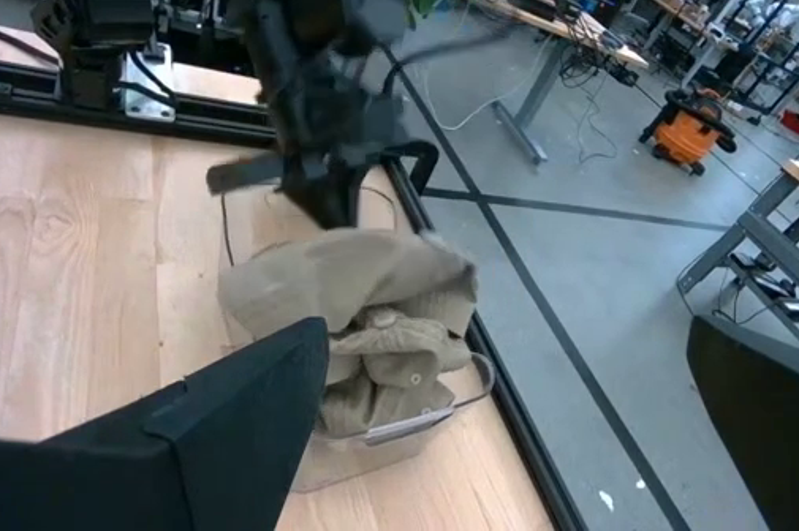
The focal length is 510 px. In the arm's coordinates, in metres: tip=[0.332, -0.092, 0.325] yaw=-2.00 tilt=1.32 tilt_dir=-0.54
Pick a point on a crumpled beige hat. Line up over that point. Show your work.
Crumpled beige hat: at (367, 318)
Spot straight below the gripper: below the image
Error right in the image ≈ -0.001 m
Error up in the image ≈ 0.184 m
Image right, in the arm's axes = (cos(yaw), sin(yaw)) = (cos(-2.00), sin(-2.00)) = (-0.416, -0.909)
Image up, in the arm's axes = (-sin(yaw), cos(yaw)) = (0.909, -0.416)
Move = error right × image right + error up × image up = -0.001 × (-0.416, -0.909) + 0.184 × (0.909, -0.416) = (0.168, -0.076) m
New position = tip + move = (0.332, -0.092) + (0.168, -0.076) = (0.500, -0.168) m
Length of the move = √(0.168² + (-0.076)²) = 0.184 m
Already lined up (within 0.02 m)? 0.184 ≥ 0.02, so no
